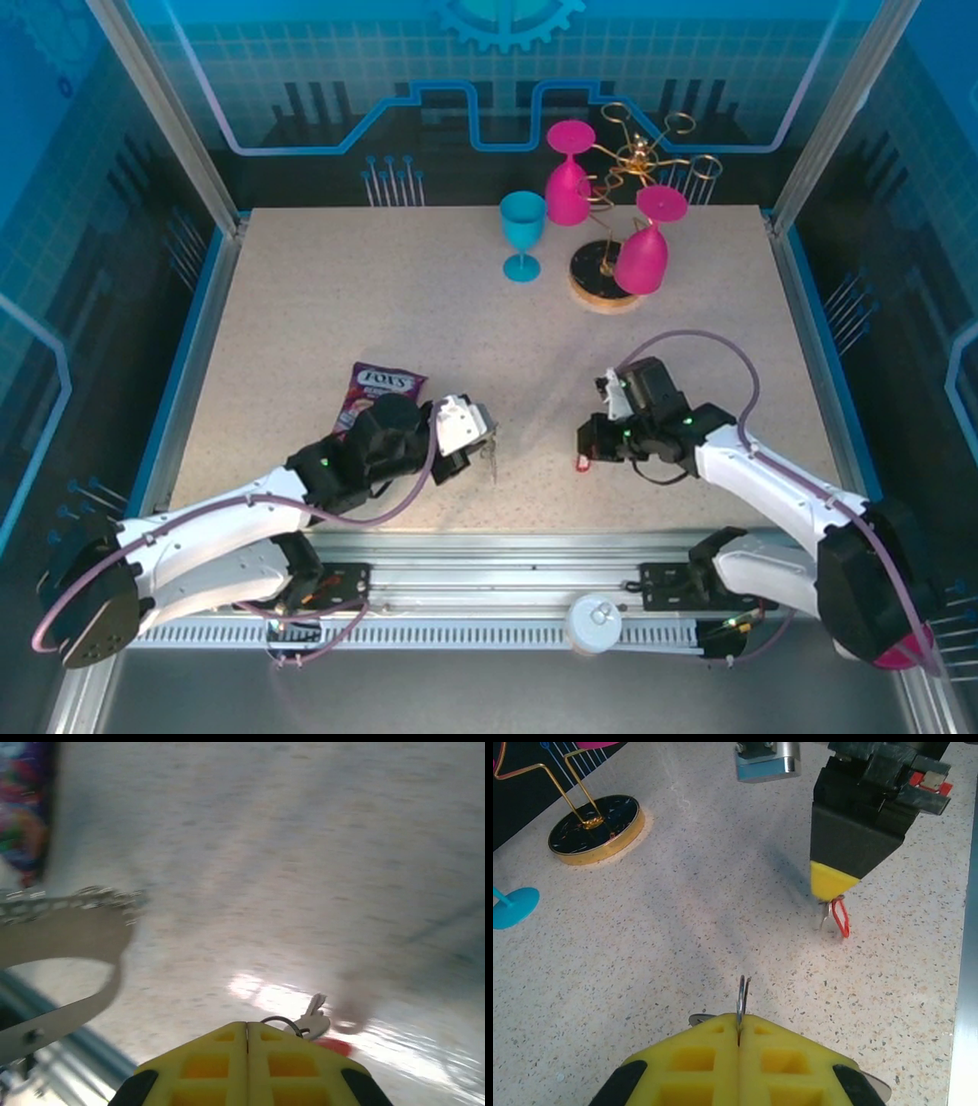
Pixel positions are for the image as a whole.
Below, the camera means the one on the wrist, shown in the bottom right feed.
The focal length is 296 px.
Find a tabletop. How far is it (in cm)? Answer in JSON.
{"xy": [682, 932], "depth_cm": 32.4}
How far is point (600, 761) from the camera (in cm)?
66.4
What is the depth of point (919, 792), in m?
0.146
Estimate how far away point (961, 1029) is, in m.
0.215
